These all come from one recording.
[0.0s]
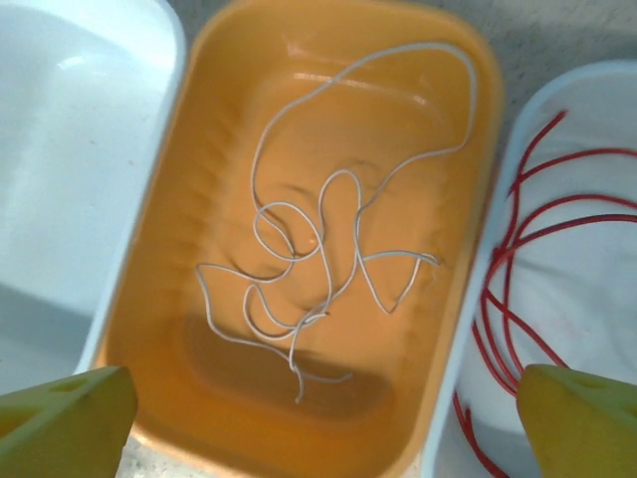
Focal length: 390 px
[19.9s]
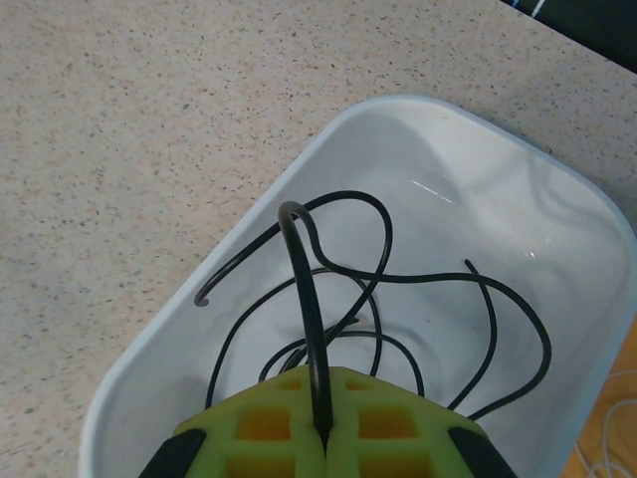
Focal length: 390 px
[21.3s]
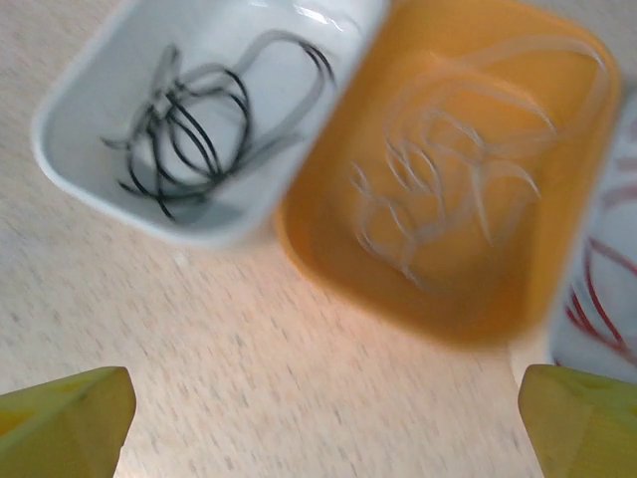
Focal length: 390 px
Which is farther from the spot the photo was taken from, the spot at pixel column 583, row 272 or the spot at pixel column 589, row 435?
The spot at pixel column 583, row 272.

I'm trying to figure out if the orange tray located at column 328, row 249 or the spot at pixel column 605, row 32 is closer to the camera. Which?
The orange tray located at column 328, row 249.

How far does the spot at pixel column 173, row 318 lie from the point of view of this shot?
Approx. 26.6 centimetres.

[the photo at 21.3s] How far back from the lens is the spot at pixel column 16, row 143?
Approx. 30.4 centimetres.

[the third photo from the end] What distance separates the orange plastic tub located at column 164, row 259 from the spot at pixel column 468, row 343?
Approx. 18.2 centimetres.

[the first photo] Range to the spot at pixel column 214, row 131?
Approx. 23.8 centimetres.

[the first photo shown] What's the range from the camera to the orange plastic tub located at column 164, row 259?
Approx. 22.2 centimetres.

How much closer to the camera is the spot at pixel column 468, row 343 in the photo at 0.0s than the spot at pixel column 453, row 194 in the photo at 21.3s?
6.5 centimetres.

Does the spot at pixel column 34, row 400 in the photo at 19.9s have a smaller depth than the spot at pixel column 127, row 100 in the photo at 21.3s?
Yep.

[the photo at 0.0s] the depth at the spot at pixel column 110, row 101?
Approx. 28.0 centimetres.

